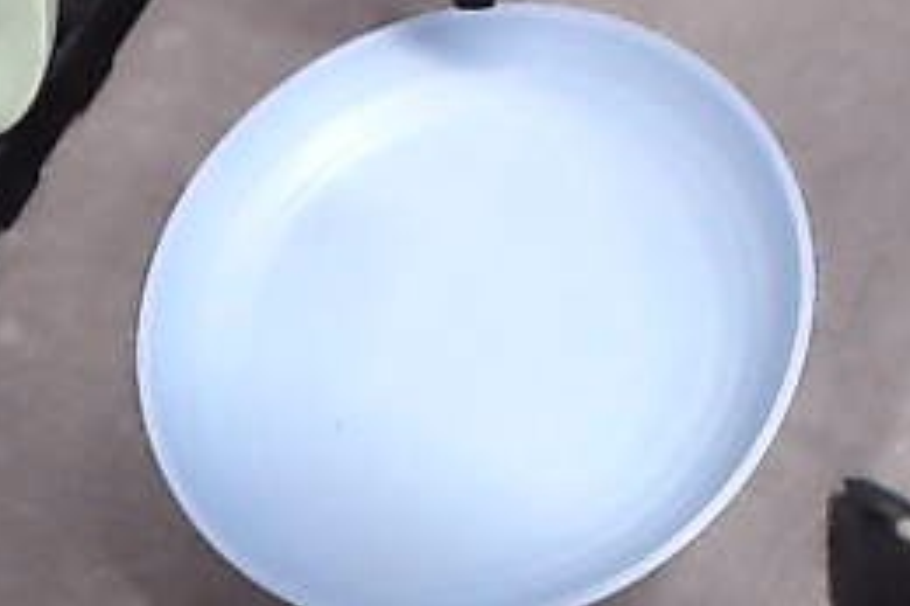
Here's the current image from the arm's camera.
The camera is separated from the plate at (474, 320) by 0.477 m.
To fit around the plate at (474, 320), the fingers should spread 0.198 m.
